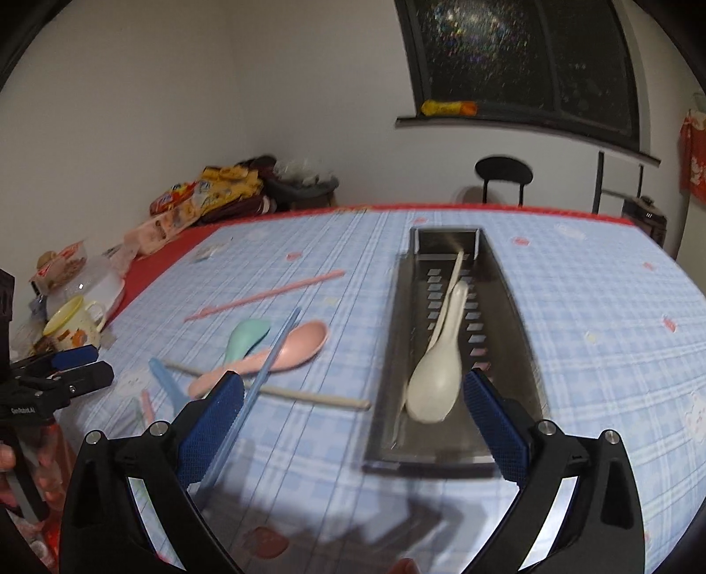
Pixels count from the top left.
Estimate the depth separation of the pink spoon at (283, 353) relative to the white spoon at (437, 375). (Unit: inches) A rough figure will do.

2 inches

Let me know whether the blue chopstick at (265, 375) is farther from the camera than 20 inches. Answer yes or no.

No

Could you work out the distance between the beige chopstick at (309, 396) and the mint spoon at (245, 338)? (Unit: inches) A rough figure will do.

4 inches

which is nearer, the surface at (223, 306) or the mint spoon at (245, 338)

The mint spoon at (245, 338)

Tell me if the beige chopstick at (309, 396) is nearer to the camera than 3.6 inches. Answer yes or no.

No

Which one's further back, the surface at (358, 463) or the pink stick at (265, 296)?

The pink stick at (265, 296)

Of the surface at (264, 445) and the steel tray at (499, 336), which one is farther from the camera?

The steel tray at (499, 336)

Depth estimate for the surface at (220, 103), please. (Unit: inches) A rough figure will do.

37 inches

